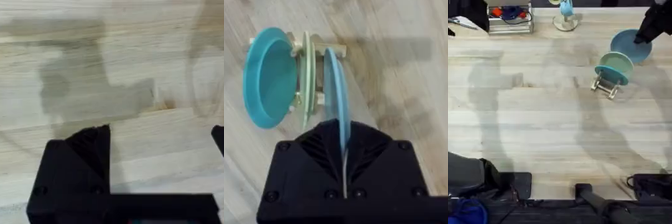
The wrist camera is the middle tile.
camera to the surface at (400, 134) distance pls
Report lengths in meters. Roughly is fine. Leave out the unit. 0.38
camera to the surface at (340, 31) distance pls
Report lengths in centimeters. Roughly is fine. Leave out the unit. 33
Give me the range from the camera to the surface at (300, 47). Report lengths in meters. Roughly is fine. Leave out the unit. 0.31
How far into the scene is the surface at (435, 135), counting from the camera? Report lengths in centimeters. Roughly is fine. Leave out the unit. 38
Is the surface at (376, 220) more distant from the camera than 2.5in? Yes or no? yes
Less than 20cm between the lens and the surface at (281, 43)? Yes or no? no
